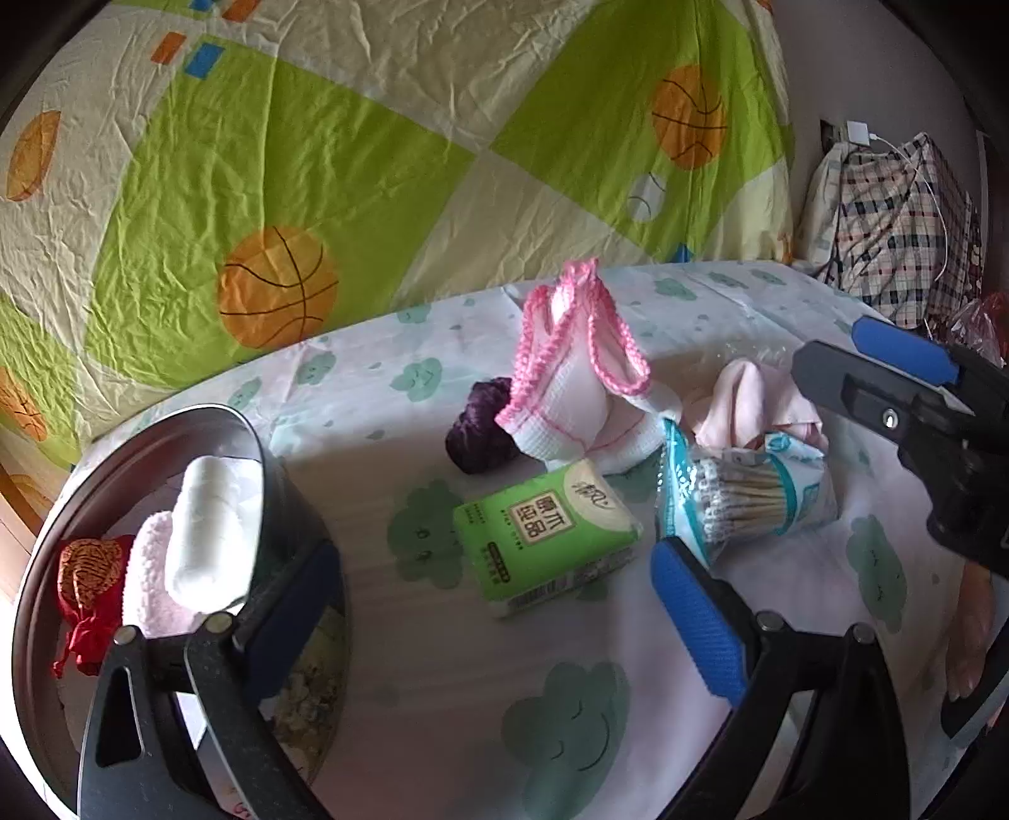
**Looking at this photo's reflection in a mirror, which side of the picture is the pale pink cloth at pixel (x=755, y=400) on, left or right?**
left

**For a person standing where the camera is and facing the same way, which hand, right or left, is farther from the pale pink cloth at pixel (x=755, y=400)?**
left

